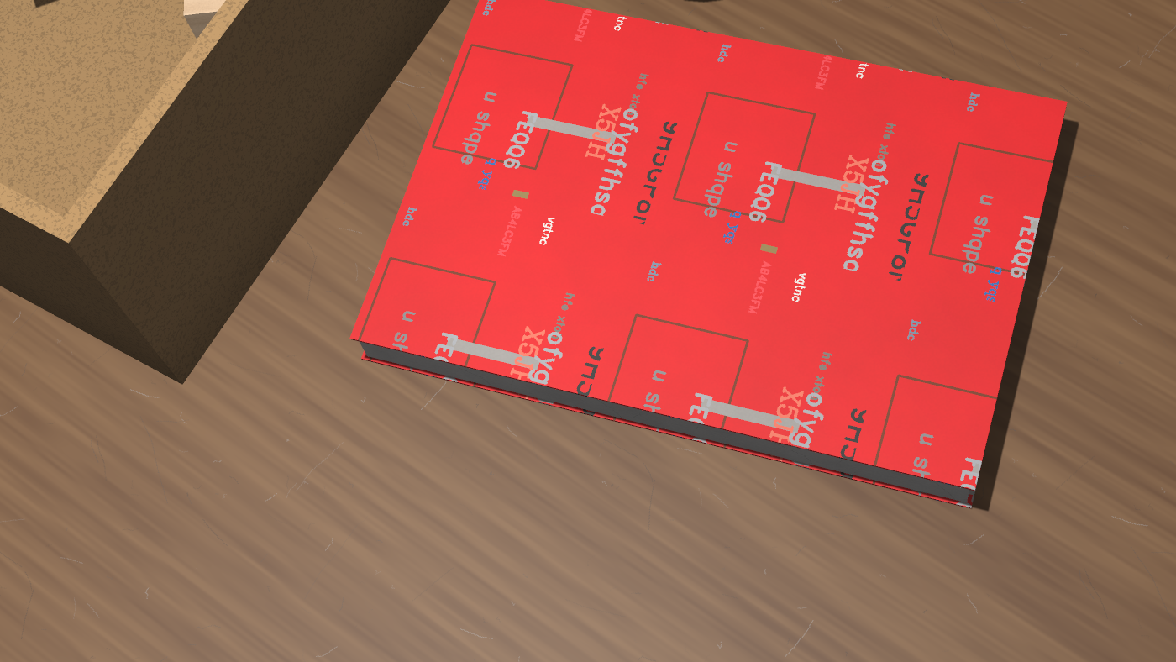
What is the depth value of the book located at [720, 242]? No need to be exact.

0.70 m

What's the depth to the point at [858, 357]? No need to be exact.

0.67 m

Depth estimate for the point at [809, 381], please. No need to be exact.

0.67 m

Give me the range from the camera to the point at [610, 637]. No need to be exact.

0.66 m

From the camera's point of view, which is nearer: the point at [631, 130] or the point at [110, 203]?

The point at [110, 203]

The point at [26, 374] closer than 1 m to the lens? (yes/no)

Yes

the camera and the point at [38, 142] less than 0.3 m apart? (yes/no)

No

